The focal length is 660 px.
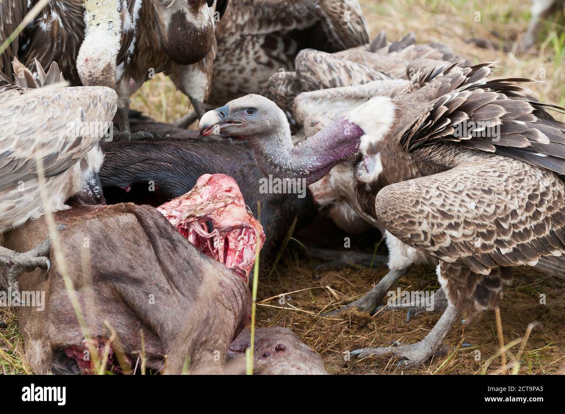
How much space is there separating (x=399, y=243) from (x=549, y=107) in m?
1.21

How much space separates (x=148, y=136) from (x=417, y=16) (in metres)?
5.24

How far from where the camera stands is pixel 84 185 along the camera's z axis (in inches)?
136

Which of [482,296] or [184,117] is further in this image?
[184,117]

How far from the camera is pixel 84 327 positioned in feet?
8.59

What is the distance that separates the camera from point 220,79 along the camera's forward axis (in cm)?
589

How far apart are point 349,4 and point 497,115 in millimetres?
2627

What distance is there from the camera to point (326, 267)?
4816 mm

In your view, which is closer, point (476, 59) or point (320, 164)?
point (320, 164)

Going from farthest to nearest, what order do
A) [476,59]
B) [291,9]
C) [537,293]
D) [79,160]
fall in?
[476,59]
[291,9]
[537,293]
[79,160]

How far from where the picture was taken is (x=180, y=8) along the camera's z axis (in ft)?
13.9

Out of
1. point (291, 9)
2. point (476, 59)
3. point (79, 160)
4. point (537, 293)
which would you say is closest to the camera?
point (79, 160)

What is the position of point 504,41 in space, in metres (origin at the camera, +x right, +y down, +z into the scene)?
(2.78, -2.06, 8.23)

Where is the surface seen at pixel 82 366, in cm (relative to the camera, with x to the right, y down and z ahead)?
(-82, 65, 269)

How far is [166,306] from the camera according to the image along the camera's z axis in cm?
272

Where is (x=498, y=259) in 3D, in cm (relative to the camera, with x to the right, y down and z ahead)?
(108, 27, 331)

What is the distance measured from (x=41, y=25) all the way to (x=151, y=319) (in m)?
2.42

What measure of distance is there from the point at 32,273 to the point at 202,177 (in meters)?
1.03

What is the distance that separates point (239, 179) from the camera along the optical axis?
4203mm

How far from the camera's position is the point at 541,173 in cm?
342

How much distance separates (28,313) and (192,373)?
88 centimetres

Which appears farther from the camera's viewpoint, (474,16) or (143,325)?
(474,16)

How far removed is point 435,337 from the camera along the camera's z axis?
3648 millimetres
